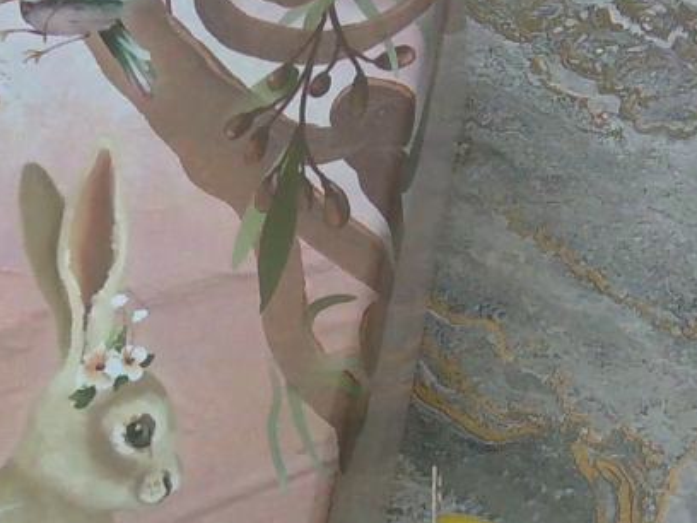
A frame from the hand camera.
What distance separates the point at (238, 515) from the camera (centimetres)? Just the number.
9.8
the depth at the key at (434, 498) (centimetres)? Just the number.
15.8
What's the camera's distance to the point at (222, 306) (centimetres)? Just the number.
10.7
which is deeper the point at (456, 443) or the point at (270, 31)
point at (456, 443)
Say the depth of the point at (557, 402). In centimetres, please. Just the number.
16.4
Could you estimate how far the point at (460, 193) is from the camera (centimetres)? Just the number.
18.7
